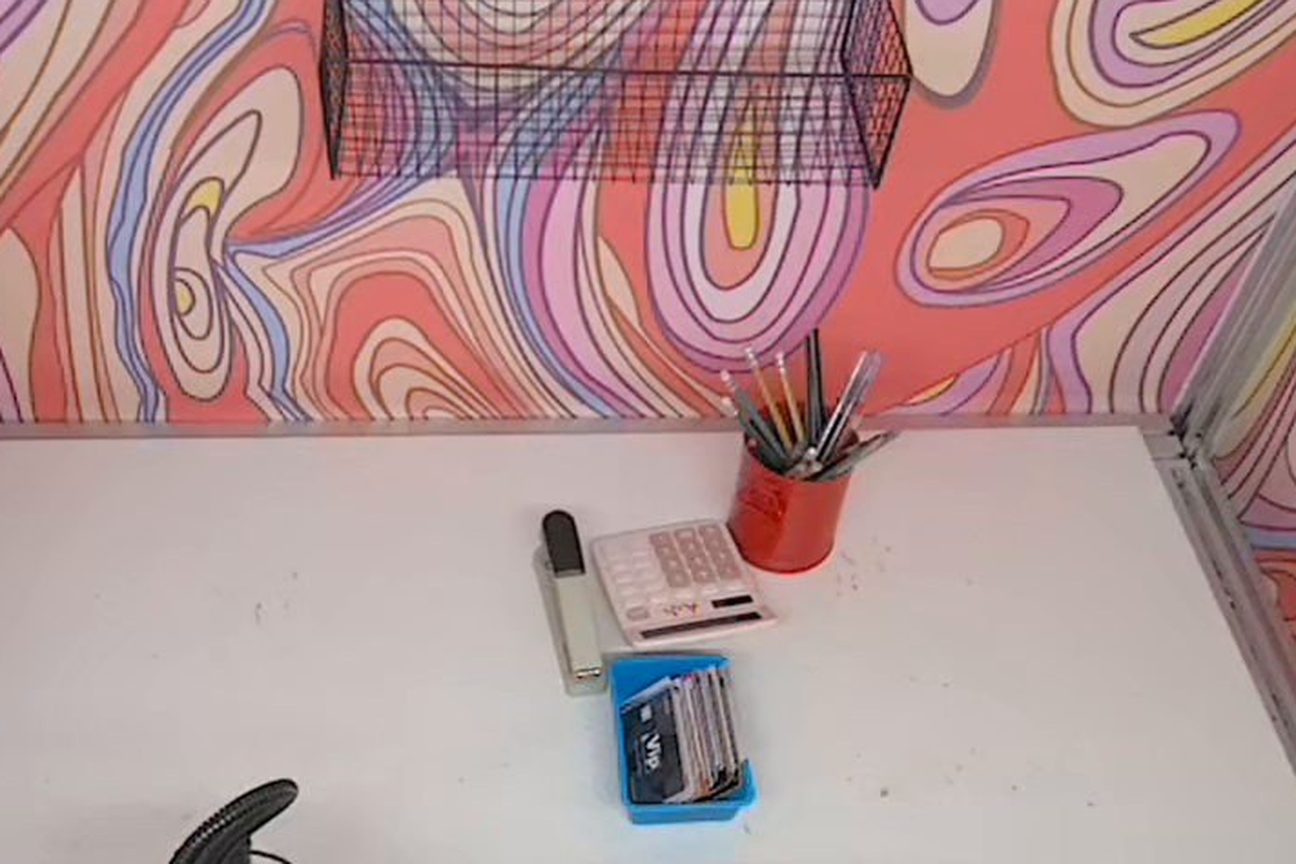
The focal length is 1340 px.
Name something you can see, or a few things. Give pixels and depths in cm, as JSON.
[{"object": "blue plastic card tray", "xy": [631, 675], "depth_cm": 103.0}, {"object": "stack of cards in tray", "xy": [684, 750], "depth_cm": 97.3}, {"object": "beige stapler", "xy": [564, 549], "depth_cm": 108.3}, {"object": "red metal pencil bucket", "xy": [788, 522], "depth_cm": 110.7}, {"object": "pink desk calculator", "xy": [678, 582], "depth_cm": 110.4}]
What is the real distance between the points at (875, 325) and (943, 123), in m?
0.202
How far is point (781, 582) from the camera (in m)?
1.121
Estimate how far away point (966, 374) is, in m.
1.262
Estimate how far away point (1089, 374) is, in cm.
126.7
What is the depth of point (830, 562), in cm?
114.6
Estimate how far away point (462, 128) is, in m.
1.060
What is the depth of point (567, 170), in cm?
110.2
